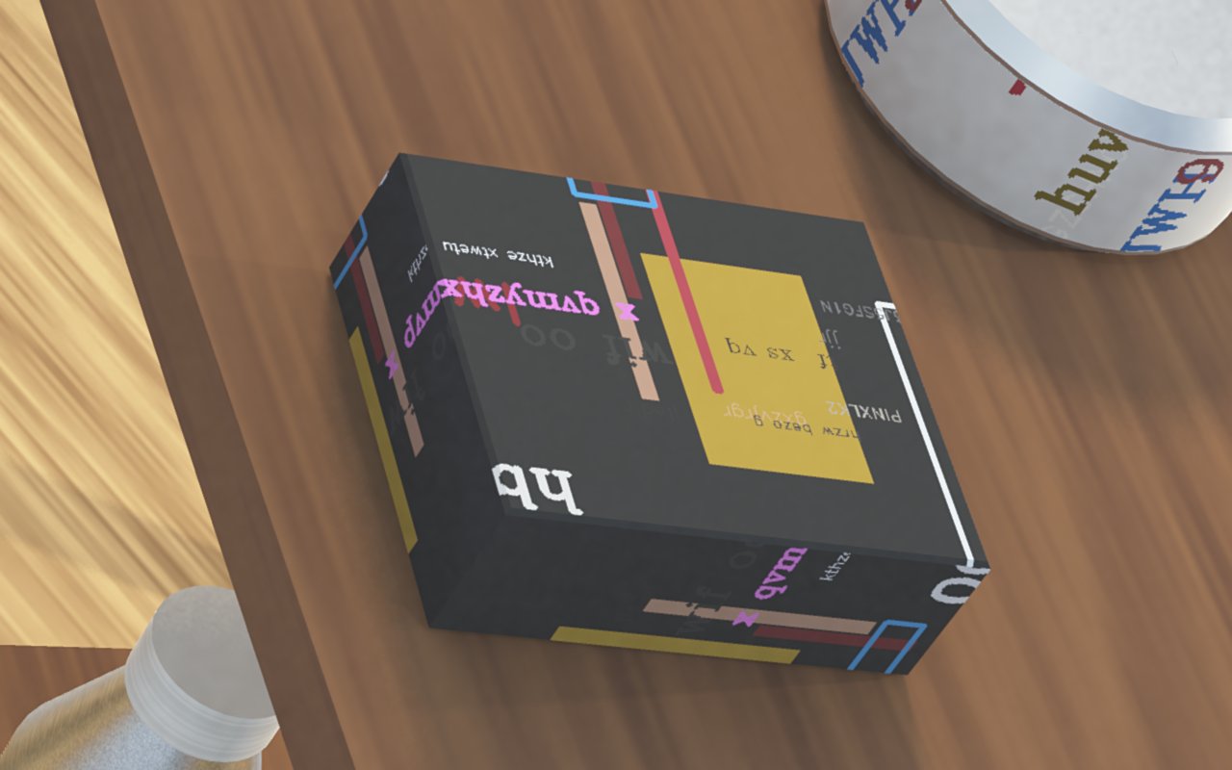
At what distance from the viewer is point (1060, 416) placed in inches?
33.05

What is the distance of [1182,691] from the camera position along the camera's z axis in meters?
0.806

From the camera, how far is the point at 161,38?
2.621 feet

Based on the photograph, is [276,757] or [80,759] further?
[276,757]

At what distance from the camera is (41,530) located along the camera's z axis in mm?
1126

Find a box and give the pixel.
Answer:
(651, 421)

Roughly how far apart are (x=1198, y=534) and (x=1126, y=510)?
14 mm

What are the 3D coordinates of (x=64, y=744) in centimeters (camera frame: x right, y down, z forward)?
(-10.0, 6.5, 90.5)

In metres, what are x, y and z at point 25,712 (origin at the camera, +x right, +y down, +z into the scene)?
(-0.126, 0.070, 1.067)

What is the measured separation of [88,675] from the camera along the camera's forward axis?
3.551 ft

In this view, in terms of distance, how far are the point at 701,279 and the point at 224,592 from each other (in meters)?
0.163

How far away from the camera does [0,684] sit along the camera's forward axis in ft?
3.508

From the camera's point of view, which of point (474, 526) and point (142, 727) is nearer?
point (474, 526)

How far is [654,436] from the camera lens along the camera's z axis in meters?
0.744

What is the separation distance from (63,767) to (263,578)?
0.577 ft

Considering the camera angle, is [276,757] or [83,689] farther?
[276,757]

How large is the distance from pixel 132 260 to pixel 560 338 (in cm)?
7.6

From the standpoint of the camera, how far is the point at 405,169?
76.0 centimetres
